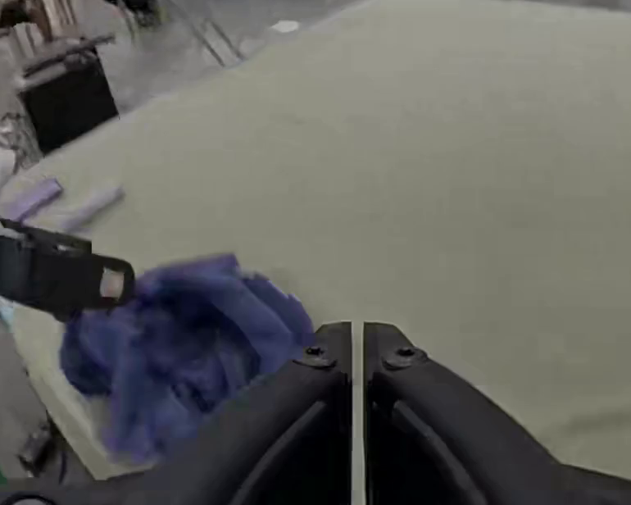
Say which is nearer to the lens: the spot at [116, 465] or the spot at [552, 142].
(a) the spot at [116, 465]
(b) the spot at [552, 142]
a
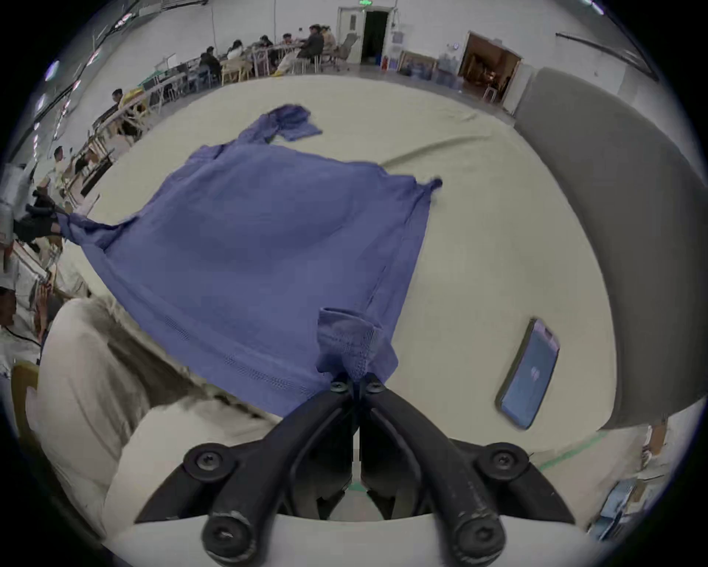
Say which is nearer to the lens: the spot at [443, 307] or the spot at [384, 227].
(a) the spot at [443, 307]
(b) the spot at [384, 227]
a
